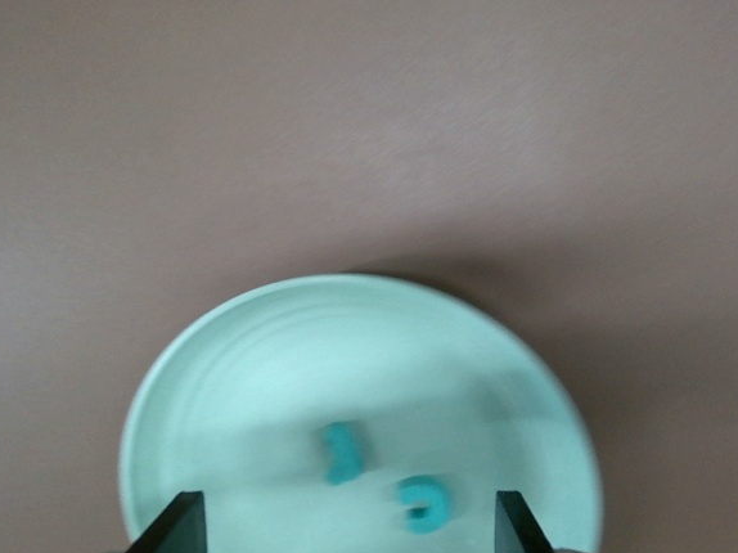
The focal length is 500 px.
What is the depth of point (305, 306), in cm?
19.7
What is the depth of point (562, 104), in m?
0.185
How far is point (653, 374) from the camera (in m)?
0.201
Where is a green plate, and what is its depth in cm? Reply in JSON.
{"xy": [252, 373], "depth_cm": 21.3}
